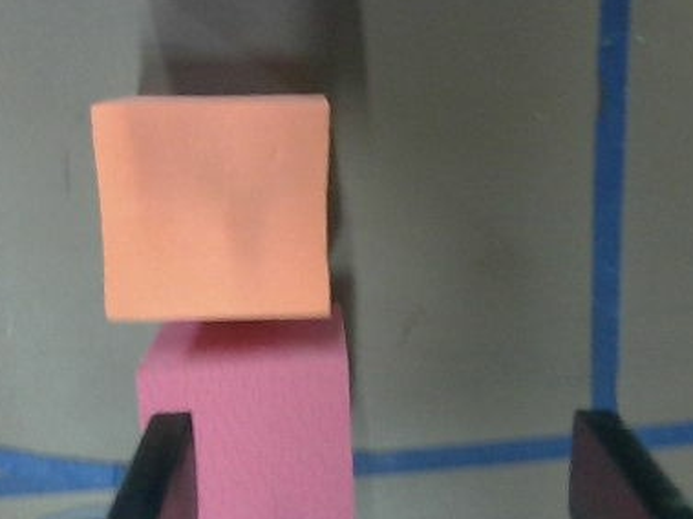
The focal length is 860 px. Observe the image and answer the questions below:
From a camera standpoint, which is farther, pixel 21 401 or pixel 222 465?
pixel 21 401

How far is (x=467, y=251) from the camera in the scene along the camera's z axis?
28.9 cm

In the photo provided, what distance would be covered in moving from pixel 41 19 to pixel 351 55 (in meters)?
0.10

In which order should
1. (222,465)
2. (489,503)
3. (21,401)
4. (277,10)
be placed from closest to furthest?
1. (222,465)
2. (277,10)
3. (21,401)
4. (489,503)

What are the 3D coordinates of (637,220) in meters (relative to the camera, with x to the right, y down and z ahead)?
(0.098, -0.013, 0.290)

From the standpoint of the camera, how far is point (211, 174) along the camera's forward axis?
0.21 metres

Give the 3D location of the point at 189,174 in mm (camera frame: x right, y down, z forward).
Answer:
(-39, -21, 212)

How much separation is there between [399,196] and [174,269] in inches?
3.63

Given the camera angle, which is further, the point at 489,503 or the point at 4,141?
the point at 489,503

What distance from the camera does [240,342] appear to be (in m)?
0.25

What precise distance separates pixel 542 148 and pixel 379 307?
0.07 meters

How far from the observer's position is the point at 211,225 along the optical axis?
21.5cm

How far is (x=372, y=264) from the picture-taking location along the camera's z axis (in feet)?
0.94

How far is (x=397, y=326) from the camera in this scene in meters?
0.29

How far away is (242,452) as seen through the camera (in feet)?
0.78

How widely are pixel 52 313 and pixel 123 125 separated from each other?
3.99 inches

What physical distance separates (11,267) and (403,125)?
0.14 metres

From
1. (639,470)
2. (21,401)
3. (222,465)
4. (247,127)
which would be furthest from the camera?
(21,401)

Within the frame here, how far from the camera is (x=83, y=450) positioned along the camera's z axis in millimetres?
299

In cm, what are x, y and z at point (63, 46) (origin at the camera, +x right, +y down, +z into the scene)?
(-8.8, -6.6, 26.2)

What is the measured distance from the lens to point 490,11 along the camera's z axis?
0.878ft

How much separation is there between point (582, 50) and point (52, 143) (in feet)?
0.56

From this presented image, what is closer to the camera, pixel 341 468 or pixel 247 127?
pixel 247 127
